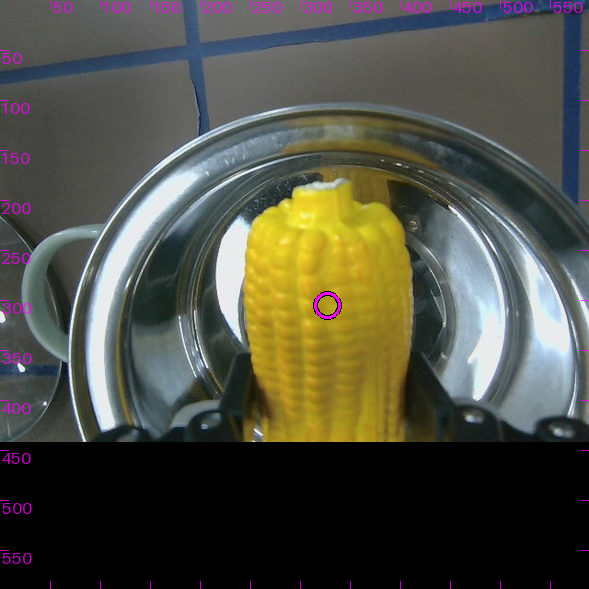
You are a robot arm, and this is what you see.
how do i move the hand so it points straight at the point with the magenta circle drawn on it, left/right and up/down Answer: 0.3 centimeters left and 3.7 centimeters up
